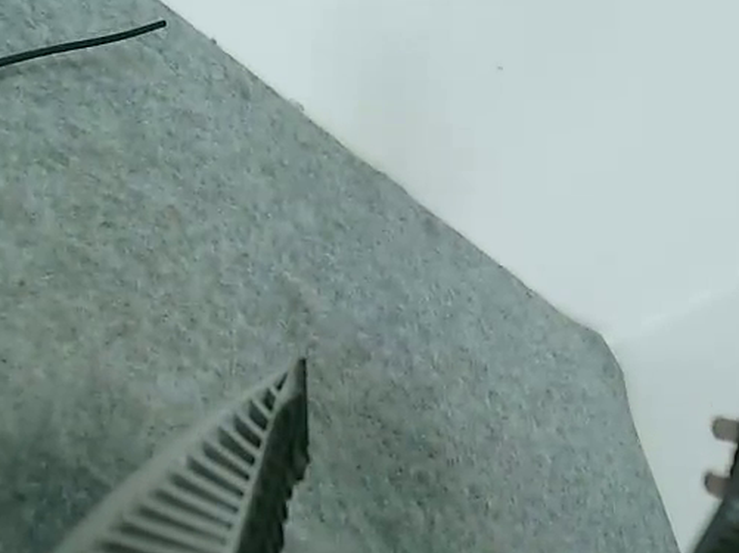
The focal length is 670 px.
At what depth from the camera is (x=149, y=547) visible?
83 mm

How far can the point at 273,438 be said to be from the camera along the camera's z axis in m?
0.10

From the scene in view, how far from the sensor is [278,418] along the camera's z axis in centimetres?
10.9

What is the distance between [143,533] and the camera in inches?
3.34

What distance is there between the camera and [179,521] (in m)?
0.09

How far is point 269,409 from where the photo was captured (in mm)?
109
